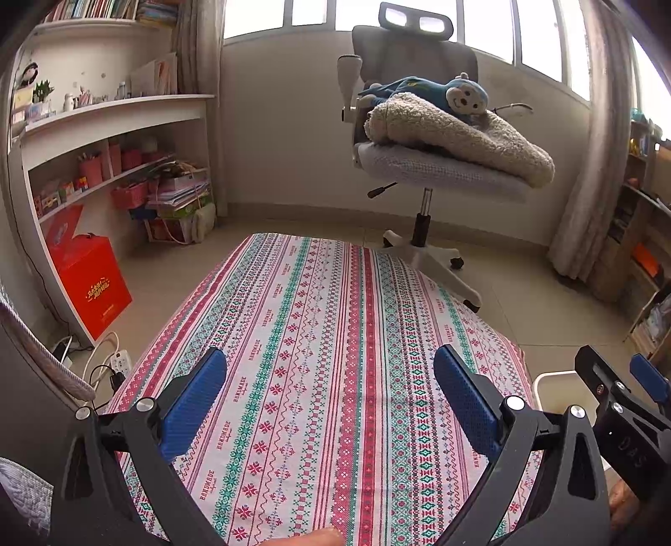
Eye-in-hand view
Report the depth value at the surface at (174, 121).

~83.8 cm

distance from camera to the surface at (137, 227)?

~115.7 cm

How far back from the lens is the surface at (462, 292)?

~81.4 cm

